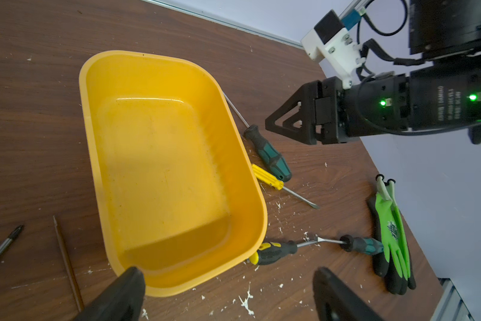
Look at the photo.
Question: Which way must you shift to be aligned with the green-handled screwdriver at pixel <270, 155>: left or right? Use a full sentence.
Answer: Measured against the claw, the green-handled screwdriver at pixel <270, 155> lies right.

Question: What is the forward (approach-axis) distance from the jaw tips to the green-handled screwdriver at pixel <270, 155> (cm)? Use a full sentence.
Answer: Counting only the direction the gripper points, the green-handled screwdriver at pixel <270, 155> is ahead of the jaw tips by 24.1 cm.

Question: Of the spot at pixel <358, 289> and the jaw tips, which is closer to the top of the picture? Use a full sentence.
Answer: The jaw tips are nearer the top of the picture than the spot at pixel <358, 289>.

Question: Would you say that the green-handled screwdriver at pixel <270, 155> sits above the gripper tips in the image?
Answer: Yes.

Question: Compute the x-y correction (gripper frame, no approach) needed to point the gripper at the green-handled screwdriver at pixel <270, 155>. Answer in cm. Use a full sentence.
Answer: To center the green-handled screwdriver at pixel <270, 155> on the tool axis, the gripper moves 7.6 cm right and 6.6 cm down.

